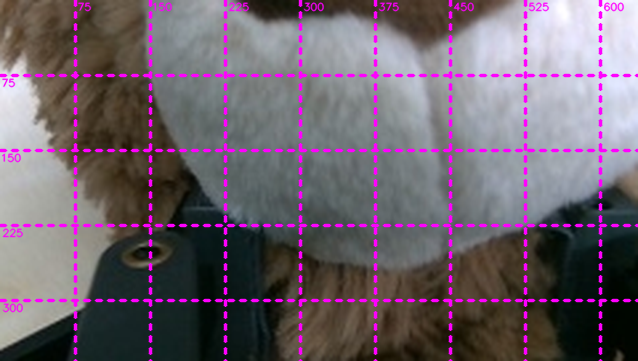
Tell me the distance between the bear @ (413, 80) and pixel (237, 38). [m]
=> roughly 0.022 metres
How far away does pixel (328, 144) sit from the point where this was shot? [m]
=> It's about 0.071 metres away.
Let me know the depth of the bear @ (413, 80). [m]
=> The depth is 0.066 metres.
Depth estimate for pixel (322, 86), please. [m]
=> About 0.068 metres.
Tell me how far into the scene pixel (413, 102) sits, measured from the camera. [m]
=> 0.066 metres.
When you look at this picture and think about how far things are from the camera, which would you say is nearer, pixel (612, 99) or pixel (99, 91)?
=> Should be pixel (612, 99).
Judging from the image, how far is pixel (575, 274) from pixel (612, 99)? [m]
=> Looks like 0.025 metres.
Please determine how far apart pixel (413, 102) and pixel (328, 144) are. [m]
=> I get 0.012 metres.
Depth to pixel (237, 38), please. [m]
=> I'd say 0.070 metres.
